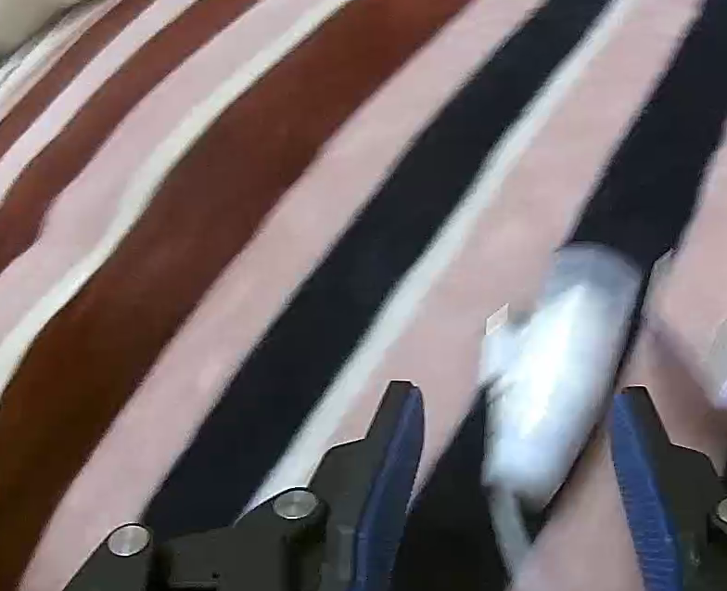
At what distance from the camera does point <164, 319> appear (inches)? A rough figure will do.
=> 8 inches
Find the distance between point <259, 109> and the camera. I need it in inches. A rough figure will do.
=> 10 inches
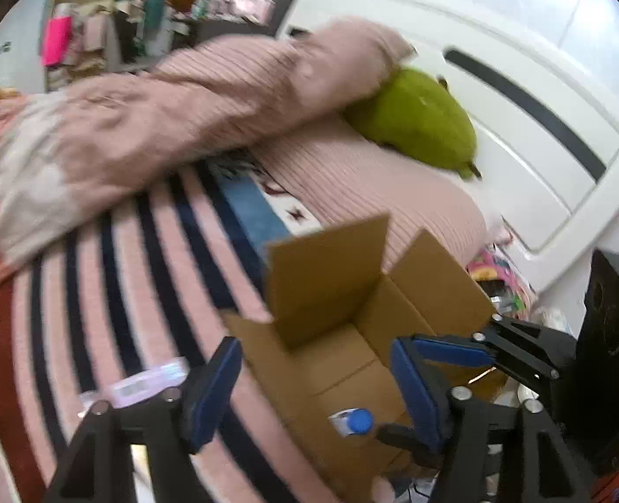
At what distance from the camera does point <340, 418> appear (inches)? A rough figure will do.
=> 10 inches
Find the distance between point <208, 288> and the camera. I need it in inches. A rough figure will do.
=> 13 inches
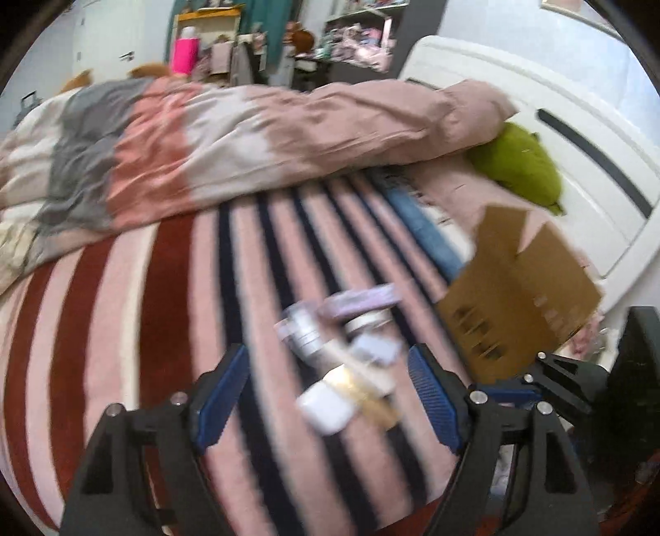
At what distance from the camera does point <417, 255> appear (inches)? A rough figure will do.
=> 17 inches
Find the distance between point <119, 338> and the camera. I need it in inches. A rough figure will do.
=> 9 inches
